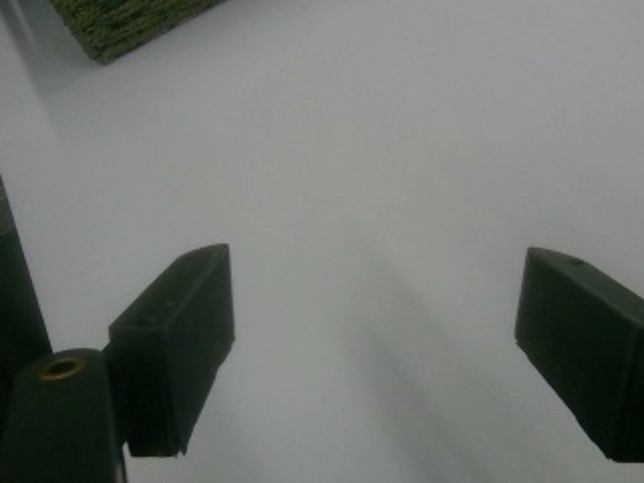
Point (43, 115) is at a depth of 11.4 in.
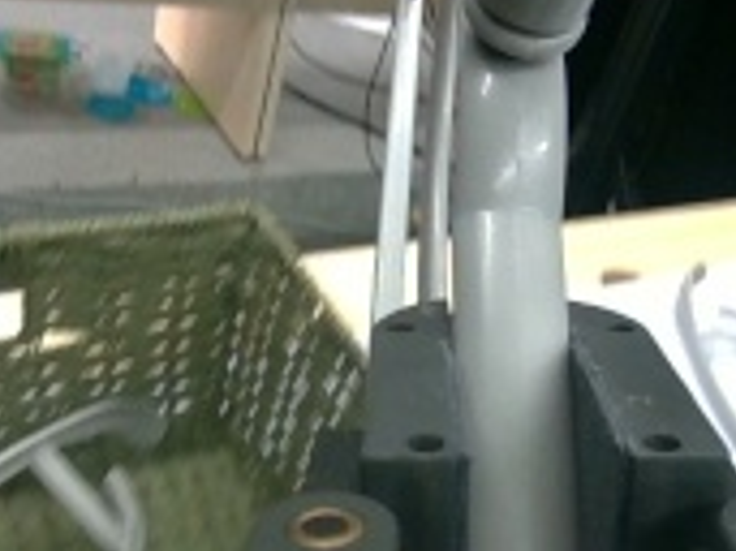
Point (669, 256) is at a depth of 28.0 in.
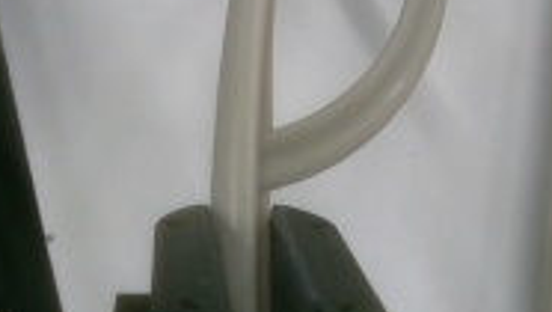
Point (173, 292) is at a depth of 3.1 in.
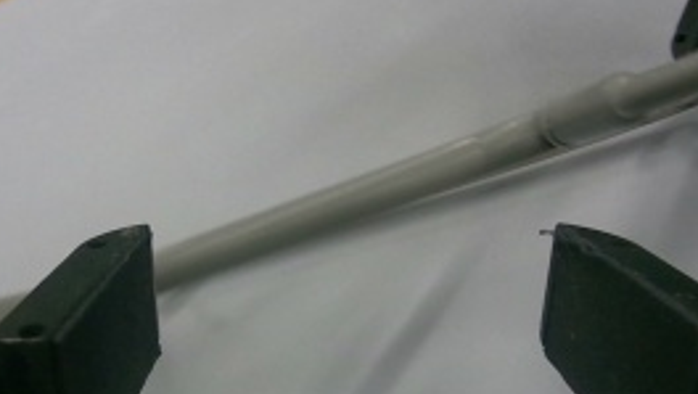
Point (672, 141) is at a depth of 11.7 in.
